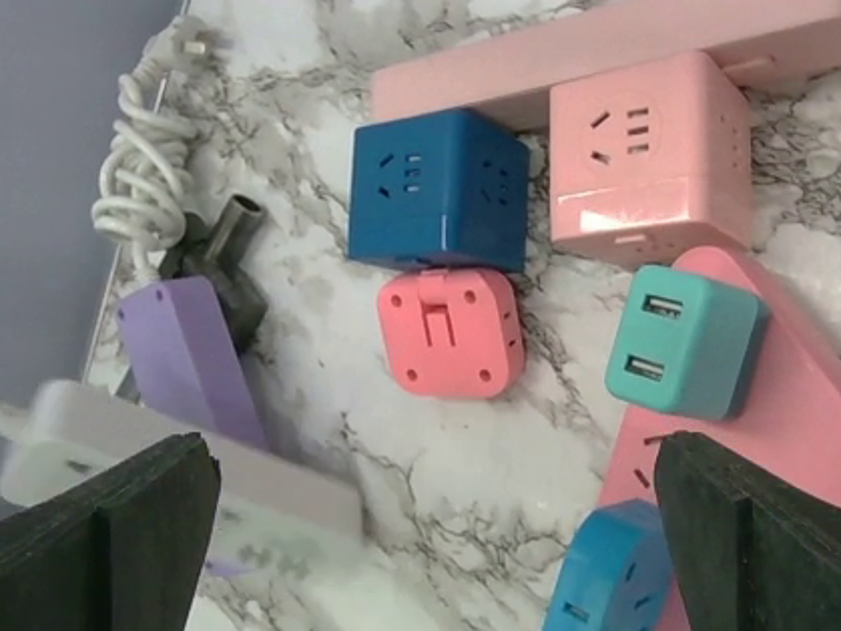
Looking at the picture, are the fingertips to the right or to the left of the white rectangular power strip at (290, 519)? Right
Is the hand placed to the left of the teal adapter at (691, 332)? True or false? True
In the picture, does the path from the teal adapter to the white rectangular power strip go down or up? Down
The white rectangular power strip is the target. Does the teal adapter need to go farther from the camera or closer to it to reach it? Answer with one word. Farther
